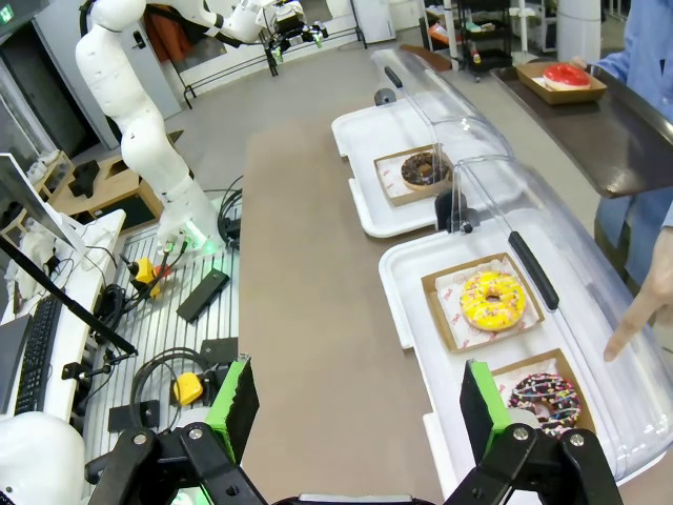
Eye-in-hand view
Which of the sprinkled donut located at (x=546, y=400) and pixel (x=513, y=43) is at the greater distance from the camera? Pixel (x=513, y=43).
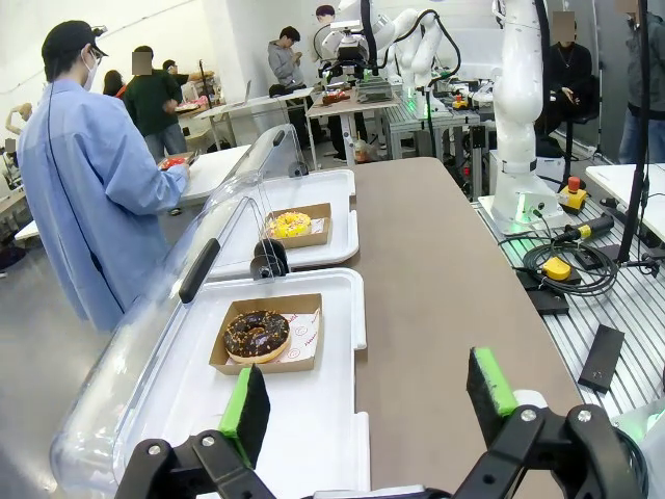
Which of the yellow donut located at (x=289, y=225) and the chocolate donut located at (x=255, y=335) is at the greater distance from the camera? The yellow donut.
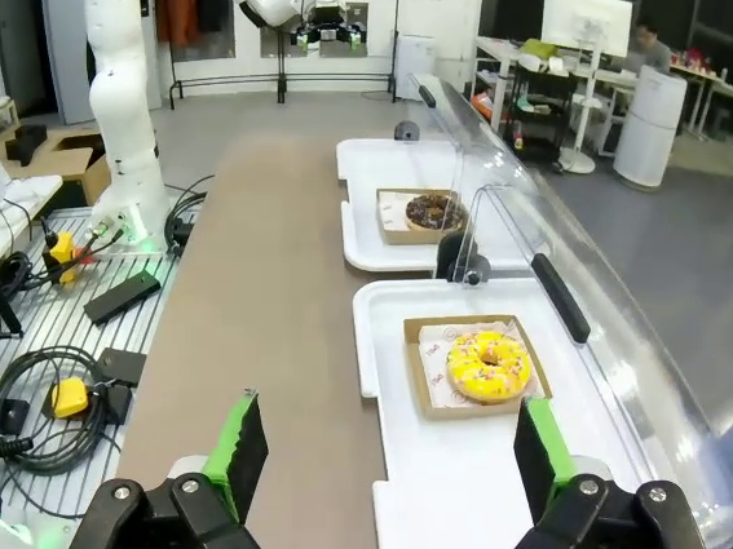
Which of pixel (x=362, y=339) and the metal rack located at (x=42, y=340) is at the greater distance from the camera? The metal rack located at (x=42, y=340).
